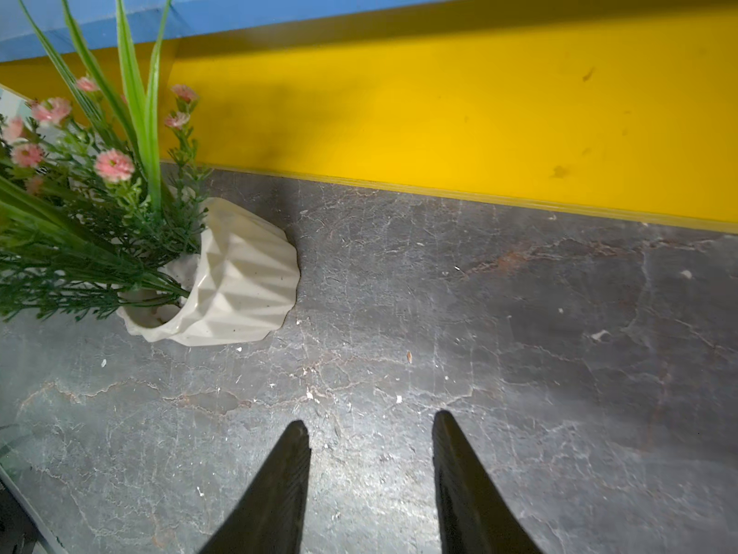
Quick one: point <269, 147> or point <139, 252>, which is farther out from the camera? Probably point <269, 147>.
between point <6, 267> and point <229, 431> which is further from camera Point <229, 431>, it's more distant.
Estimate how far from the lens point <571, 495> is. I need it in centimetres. 15.8 centimeters, roughly.
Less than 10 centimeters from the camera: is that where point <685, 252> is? no
